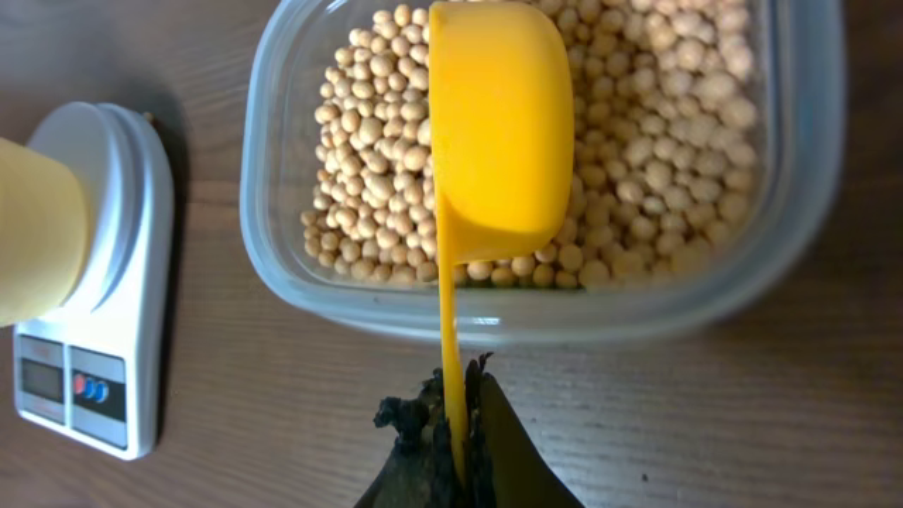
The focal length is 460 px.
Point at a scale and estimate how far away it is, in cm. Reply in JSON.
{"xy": [86, 350], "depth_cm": 28.6}
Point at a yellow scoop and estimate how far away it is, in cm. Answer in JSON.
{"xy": [500, 72], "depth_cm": 10.5}
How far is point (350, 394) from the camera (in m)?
0.217
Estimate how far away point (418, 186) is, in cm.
14.8
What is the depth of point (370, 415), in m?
0.211
